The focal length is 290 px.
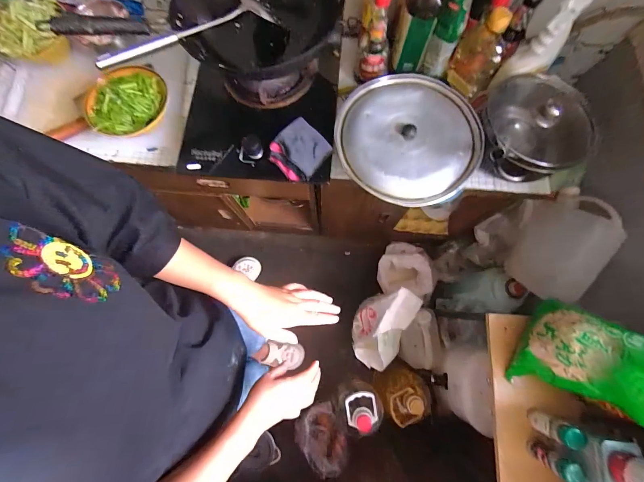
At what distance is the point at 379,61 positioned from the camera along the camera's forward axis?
706 mm

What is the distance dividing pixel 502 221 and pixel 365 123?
0.670m

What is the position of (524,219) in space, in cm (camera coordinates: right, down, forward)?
(64.7, -6.8, 93.6)

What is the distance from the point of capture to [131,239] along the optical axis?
13.55 inches

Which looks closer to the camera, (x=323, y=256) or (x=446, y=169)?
(x=446, y=169)

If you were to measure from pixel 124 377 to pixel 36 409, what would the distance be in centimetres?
5.6

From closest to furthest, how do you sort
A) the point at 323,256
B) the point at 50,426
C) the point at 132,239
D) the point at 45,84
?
the point at 50,426
the point at 132,239
the point at 45,84
the point at 323,256

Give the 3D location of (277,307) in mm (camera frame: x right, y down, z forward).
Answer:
(-66, 97, 427)

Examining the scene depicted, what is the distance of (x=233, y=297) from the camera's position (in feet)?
1.319

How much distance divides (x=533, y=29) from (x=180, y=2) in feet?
2.866

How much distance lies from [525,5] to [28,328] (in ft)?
3.163

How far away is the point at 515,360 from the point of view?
2.064 feet

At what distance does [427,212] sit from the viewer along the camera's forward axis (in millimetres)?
1161

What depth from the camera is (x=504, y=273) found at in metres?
0.973

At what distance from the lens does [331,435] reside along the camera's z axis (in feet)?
3.526

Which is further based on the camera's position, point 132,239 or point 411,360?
point 411,360

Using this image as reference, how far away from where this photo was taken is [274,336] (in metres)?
0.432

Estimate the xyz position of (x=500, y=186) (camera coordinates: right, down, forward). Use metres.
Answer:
(0.426, -0.129, 0.697)

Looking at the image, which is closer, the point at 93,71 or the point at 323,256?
the point at 93,71

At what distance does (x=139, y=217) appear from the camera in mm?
346

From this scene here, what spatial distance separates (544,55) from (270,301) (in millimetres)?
759

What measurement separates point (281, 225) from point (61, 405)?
3.680ft

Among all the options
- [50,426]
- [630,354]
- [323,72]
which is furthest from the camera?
[323,72]
